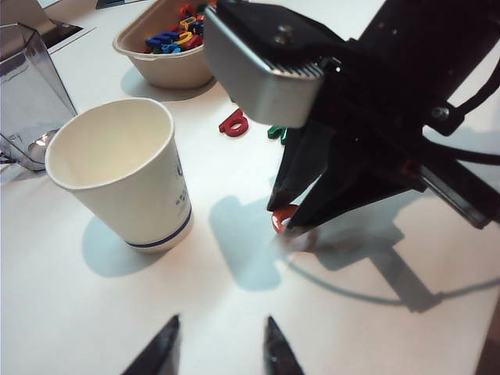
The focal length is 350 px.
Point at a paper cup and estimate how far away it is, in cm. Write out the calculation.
Position in the image: (113, 156)
Edges: (101, 105), (130, 245)
Size in pixels = sqrt((130 - 101)**2 + (245 - 105)**2) = 143 px
Actual size ~ 9.2 cm
Depth = focal length * actual size / size in pixels = 350 * 9.2 / 143 = 22.5 cm
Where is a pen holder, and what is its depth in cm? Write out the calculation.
Position in the image: (37, 105)
Edges: (37, 33), (37, 170)
Size in pixels = 170 - 33 = 137 px
Actual size ~ 11.5 cm
Depth = focal length * actual size / size in pixels = 350 * 11.5 / 137 = 29.4 cm
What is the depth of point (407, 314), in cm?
20.3
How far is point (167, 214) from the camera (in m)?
0.224
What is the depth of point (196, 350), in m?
0.204
